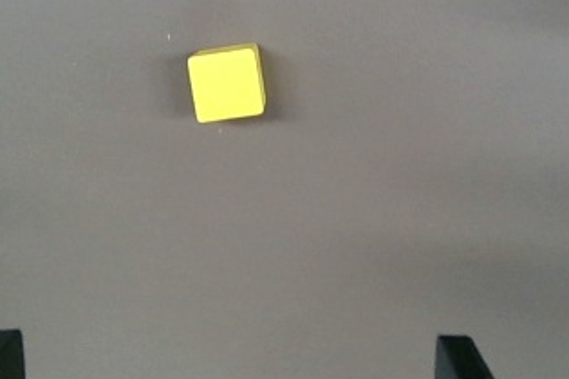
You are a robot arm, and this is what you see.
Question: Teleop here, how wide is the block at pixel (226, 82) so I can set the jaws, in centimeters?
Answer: I'd put it at 5.5cm.

